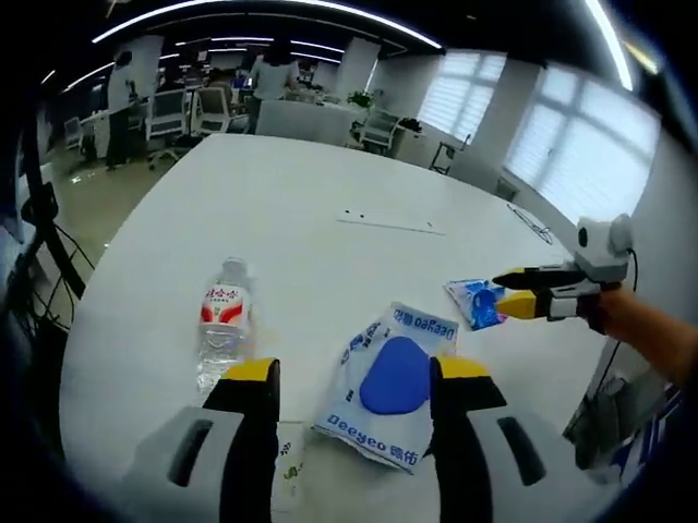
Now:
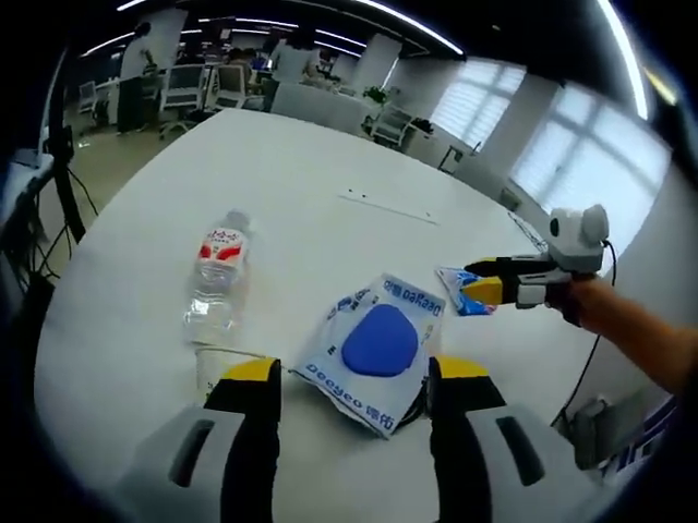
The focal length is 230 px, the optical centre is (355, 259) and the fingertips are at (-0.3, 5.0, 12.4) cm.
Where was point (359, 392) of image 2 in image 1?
[381, 434]
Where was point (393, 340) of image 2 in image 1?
[409, 374]
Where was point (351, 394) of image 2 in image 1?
[374, 438]
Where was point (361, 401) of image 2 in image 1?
[385, 443]
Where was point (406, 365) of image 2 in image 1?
[424, 397]
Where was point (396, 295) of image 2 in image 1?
[407, 324]
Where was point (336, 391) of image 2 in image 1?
[359, 438]
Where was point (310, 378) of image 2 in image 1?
[332, 430]
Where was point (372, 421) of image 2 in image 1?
[397, 460]
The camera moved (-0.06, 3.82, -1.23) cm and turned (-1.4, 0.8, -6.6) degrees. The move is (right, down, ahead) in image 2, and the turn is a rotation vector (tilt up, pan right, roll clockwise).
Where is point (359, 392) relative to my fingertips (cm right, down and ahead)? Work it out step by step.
Same point in image 1: (381, 434)
Lens distortion: too large to triangulate
Depth by eye ~ 18.0 cm
Right of the camera ~ 0.3 cm
Down from the camera ~ 11.8 cm
Offset = (right, down, depth) - fingertips = (0.3, 11.8, 18.0) - (-0.3, 5.0, 12.4) = (0.6, 6.8, 5.6) cm
Would closing now pinch that exact spot? no
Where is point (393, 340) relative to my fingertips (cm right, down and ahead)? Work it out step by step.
Same point in image 1: (409, 374)
Lens distortion: too large to triangulate
Depth by eye ~ 24.3 cm
Right of the camera ~ 4.2 cm
Down from the camera ~ 9.0 cm
Offset = (right, down, depth) - fingertips = (4.2, 9.0, 24.3) - (-0.3, 5.0, 12.4) = (4.5, 4.0, 11.9) cm
Would closing now pinch that exact spot? no
